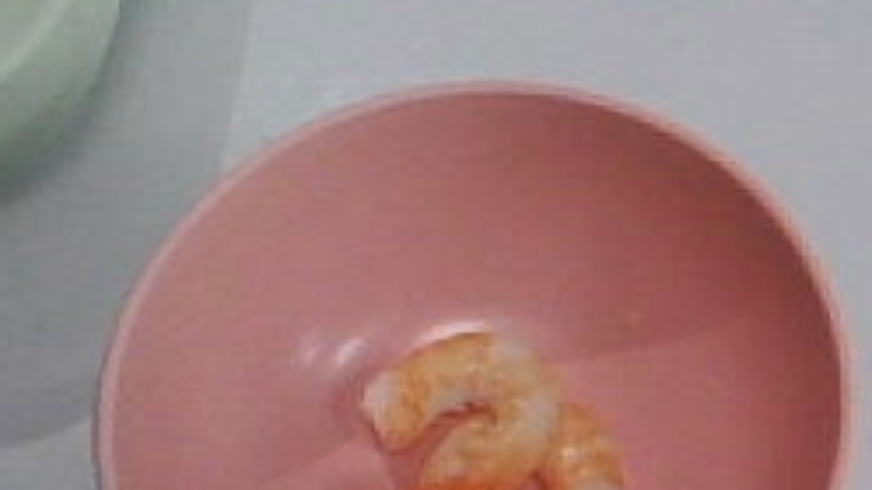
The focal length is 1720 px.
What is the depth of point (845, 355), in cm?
31.0
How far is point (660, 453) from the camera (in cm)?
35.0
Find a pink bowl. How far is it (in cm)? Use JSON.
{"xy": [569, 222], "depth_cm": 35.6}
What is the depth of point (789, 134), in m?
0.41
